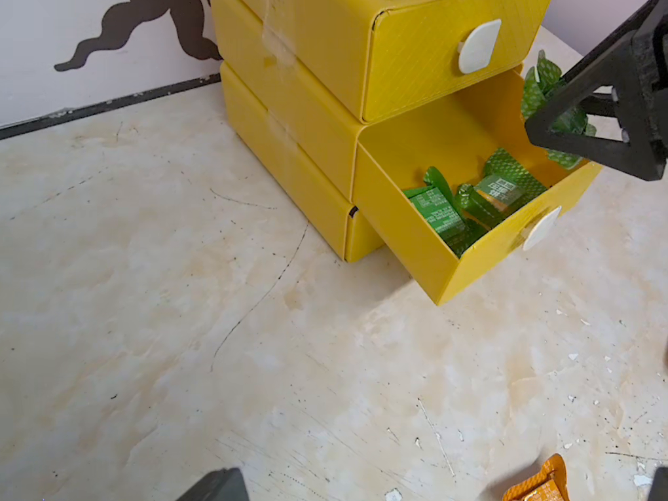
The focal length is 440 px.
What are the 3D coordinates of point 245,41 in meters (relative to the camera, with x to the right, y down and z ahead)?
(-0.064, -0.154, 0.371)

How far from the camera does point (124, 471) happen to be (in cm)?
31.8

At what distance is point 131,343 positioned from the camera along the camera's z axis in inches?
14.40

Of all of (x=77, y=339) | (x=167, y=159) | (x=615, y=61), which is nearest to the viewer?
(x=615, y=61)

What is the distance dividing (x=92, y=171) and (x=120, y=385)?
0.658 feet

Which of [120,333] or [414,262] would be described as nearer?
[414,262]

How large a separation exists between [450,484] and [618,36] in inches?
11.60

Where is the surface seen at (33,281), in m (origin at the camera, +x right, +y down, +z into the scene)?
(-0.215, 0.022, 0.392)

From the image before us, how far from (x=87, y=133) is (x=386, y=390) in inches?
14.39

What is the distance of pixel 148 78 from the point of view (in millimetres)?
550

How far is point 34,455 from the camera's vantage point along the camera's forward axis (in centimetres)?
32.4

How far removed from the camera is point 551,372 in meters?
0.355

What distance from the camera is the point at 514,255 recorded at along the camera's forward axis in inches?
16.79

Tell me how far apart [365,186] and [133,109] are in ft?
1.012

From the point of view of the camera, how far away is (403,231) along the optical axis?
0.293m

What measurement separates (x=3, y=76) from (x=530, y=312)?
1.741ft

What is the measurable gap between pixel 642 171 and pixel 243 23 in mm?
301

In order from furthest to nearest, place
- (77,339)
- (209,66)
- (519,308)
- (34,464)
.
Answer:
1. (209,66)
2. (519,308)
3. (77,339)
4. (34,464)

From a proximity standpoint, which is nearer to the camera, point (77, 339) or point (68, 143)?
point (77, 339)

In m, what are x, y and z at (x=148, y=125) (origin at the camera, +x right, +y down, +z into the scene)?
(-0.176, -0.118, 0.496)

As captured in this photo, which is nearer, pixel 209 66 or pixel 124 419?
pixel 124 419

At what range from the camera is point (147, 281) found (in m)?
0.395

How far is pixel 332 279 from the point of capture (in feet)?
1.319
